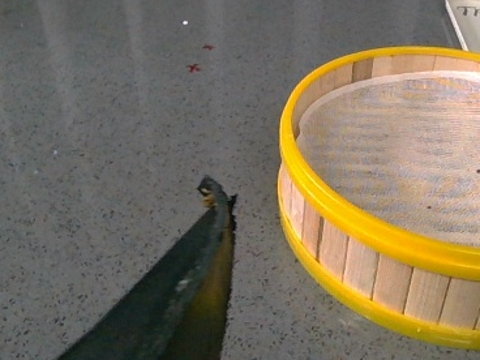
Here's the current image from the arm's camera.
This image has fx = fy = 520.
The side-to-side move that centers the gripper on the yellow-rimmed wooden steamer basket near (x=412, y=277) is 41 mm to the right.
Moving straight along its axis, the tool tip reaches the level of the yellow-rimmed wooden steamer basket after 98 mm.
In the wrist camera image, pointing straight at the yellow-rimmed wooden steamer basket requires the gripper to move down.
